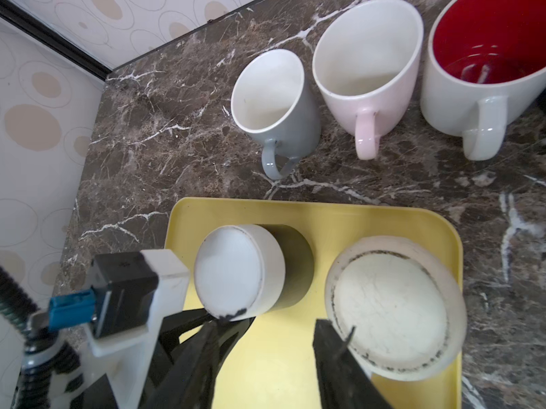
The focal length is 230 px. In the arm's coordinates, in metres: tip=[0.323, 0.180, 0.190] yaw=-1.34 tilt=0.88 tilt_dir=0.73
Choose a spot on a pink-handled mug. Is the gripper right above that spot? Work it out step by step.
Pink-handled mug: pixel (365, 58)
Where the gripper would land: (323, 305)
Gap right in the picture ≈ 0.050 m
Gap up in the picture ≈ 0.206 m
Picture right, in the arm's axes = (cos(yaw), sin(yaw)) = (cos(-1.34), sin(-1.34)) = (0.229, -0.973)
Picture up, in the arm's axes = (-sin(yaw), cos(yaw)) = (0.973, 0.229)
Move = gap right * picture right + gap up * picture up = 0.050 * (0.229, -0.973) + 0.206 * (0.973, 0.229) = (0.212, -0.001) m
Target = tip + move = (0.323, 0.180) + (0.212, -0.001) = (0.535, 0.179) m
Distance to move = sqrt(0.212^2 + (-0.001)^2) = 0.212 m
Lined up (within 0.02 m)? 0.212 >= 0.02, so no
